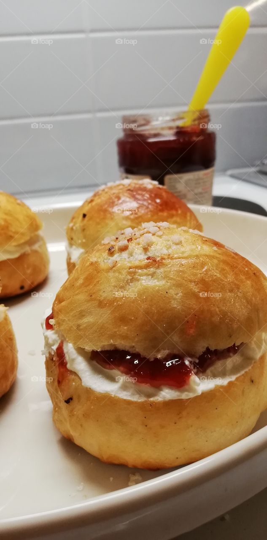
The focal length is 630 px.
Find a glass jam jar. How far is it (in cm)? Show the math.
Pixel: (171, 152)
Opposite edges: (122, 127), (213, 173)
Apparent size = sqrt((213 - 122)**2 + (173 - 127)**2) = 102 px
True size ~ 8.1 cm
Depth = focal length * true size / apparent size = 630 * 8.1 / 102 = 50.0 cm
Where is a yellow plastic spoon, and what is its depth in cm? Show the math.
Pixel: (220, 54)
Opposite edges: (195, 109), (242, 7)
Apparent size = sqrt((242 - 195)**2 + (109 - 7)**2) = 112 px
True size ~ 8.3 cm
Depth = focal length * true size / apparent size = 630 * 8.3 / 112 = 46.7 cm
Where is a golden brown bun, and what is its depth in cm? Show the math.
Pixel: (125, 211)
Opposite edges: (68, 223), (185, 203)
Apparent size = sqrt((185 - 68)**2 + (223 - 203)**2) = 119 px
True size ~ 8.0 cm
Depth = focal length * true size / apparent size = 630 * 8.0 / 119 = 42.4 cm
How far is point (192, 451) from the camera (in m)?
0.295
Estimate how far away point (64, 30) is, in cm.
63.5
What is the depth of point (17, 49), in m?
0.631
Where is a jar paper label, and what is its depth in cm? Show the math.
Pixel: (192, 185)
Opposite edges: (164, 183), (212, 187)
Apparent size = sqrt((212 - 164)**2 + (187 - 183)**2) = 48 px
True size ~ 3.9 cm
Depth = focal length * true size / apparent size = 630 * 3.9 / 48 = 51.2 cm
